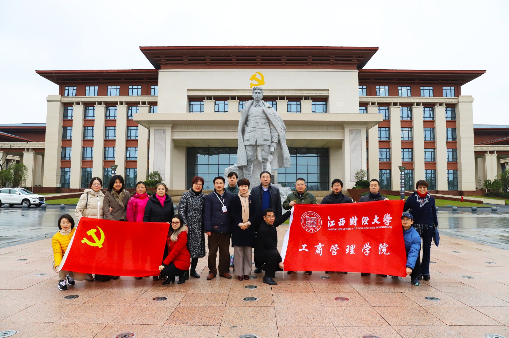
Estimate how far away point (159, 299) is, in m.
4.19
